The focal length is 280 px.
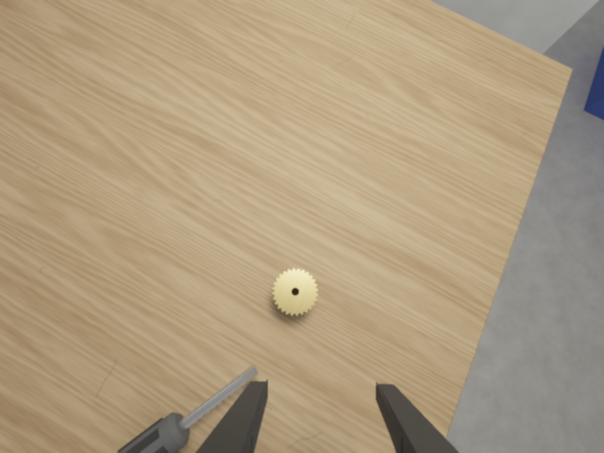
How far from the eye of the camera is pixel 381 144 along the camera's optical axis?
27.0 cm

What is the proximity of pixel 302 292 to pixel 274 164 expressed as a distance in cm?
11.8

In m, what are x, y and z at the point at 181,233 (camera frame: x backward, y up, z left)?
(-0.234, -0.006, 0.100)

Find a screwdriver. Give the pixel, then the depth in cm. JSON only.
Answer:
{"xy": [177, 426], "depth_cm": 18.4}

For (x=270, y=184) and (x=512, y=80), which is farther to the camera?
(x=512, y=80)

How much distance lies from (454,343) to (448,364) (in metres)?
0.017

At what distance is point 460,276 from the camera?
0.241 m

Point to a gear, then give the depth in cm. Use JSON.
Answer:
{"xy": [303, 295], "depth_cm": 20.6}

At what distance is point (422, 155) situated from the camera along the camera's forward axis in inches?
10.62

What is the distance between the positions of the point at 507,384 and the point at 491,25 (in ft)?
3.368

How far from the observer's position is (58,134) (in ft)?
0.817

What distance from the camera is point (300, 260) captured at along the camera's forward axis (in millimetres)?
235

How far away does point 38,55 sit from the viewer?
26.8 cm

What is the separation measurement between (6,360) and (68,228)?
100 millimetres

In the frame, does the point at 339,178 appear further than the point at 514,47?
No

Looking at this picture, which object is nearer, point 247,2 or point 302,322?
point 302,322

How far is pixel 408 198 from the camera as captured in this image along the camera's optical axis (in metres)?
0.257

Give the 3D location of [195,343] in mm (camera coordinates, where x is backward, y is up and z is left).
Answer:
(-213, -88, 80)

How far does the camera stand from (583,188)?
1.134 meters
